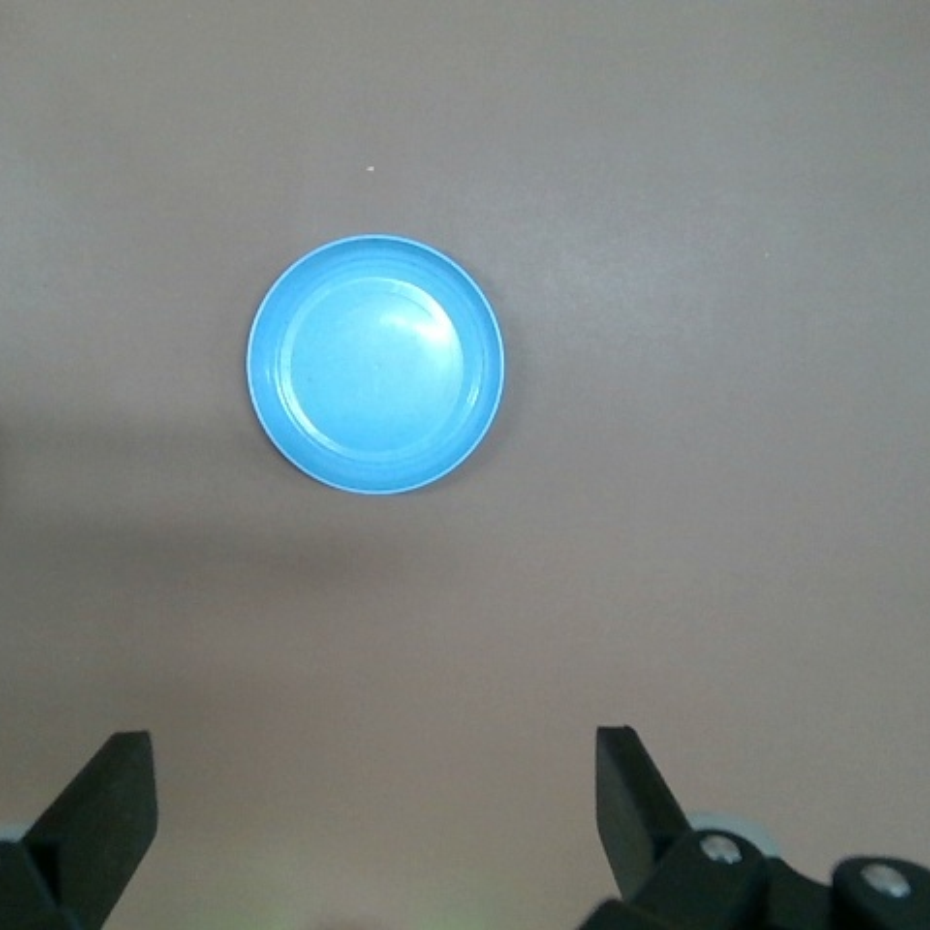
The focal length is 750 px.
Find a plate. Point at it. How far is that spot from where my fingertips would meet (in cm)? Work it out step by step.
Where the fingertips would meet: pixel (375, 741), depth ≈ 16.4 cm
Plate: pixel (374, 340), depth ≈ 58.7 cm
Ahead = object depth − fingertip depth = 58.7 − 16.4 = 42.3 cm
Right of the fingertips ≈ -2.8 cm
Down from the fingertips ≈ -16.0 cm
Total distance = √(ahead² + right² + down²) = √(42.3² + (-2.8)² + (-16.0)²) = 45.3 cm
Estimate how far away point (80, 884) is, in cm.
11.8
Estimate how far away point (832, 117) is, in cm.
56.4
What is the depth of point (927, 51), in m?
0.56
